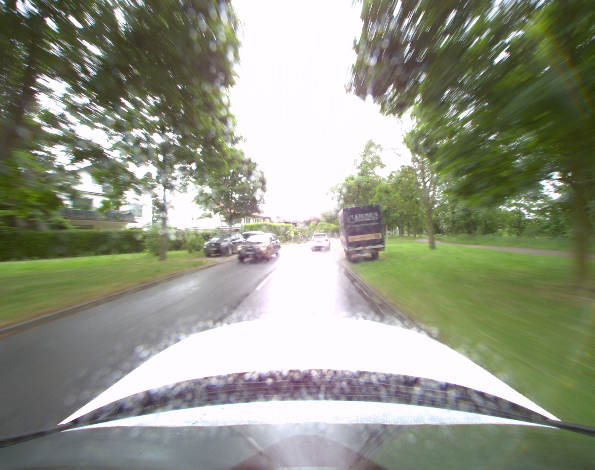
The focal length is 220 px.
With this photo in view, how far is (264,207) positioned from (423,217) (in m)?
43.4

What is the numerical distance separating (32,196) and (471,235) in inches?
1348

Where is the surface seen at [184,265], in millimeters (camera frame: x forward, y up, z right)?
(9802, -1400, -5173)

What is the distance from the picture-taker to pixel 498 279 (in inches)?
214

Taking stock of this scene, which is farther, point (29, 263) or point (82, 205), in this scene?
point (29, 263)

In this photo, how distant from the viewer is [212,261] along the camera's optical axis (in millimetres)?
12196

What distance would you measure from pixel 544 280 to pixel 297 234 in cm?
3321

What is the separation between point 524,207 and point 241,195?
41981 mm

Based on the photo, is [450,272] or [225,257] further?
[225,257]

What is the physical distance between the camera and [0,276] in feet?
23.5

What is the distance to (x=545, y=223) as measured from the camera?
31.1 metres

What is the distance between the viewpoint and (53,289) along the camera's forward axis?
5.81 meters

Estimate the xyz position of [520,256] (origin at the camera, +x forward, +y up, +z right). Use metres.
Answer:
(9.46, -0.95, 9.28)

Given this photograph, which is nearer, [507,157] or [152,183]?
[507,157]

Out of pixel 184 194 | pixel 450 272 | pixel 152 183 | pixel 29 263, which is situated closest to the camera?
pixel 450 272

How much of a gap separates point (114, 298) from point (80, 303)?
0.69m

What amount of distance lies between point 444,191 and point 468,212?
18.9m

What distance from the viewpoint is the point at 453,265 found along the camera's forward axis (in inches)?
306

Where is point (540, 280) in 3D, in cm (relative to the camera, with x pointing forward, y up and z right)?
(512, -105, 550)

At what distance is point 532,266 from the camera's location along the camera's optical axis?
676 cm

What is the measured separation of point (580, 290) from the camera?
4169 mm

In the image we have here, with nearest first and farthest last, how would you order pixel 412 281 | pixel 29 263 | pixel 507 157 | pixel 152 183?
pixel 507 157, pixel 412 281, pixel 29 263, pixel 152 183

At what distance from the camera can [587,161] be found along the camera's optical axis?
116 inches
